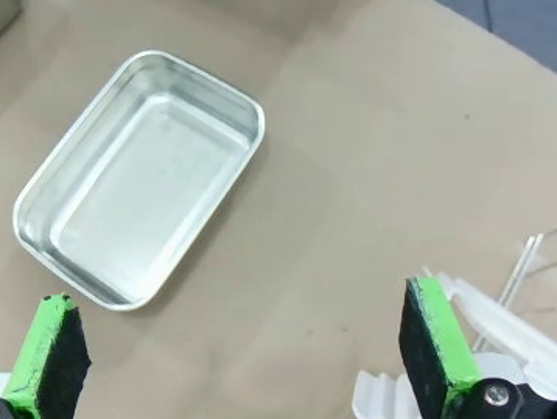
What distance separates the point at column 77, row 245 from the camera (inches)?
17.1 in

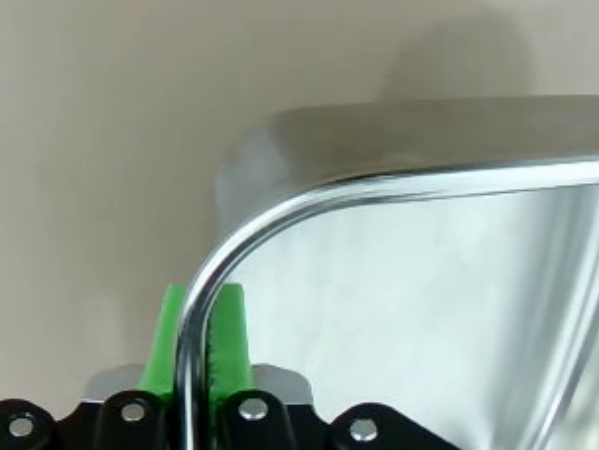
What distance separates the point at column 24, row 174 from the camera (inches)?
7.9 in

